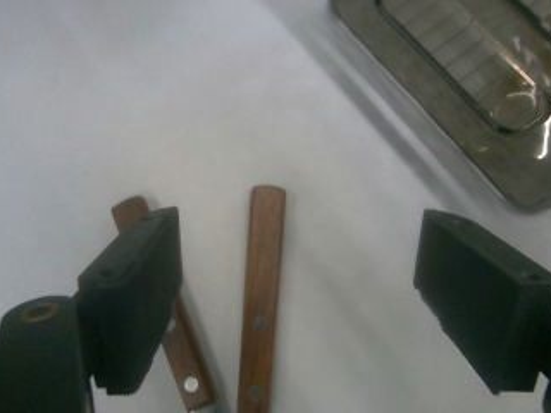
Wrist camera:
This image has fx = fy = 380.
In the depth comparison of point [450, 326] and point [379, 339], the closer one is point [450, 326].
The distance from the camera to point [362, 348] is 16 cm.
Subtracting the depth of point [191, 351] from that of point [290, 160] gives 3 cm.
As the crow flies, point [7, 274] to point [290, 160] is 15 cm.
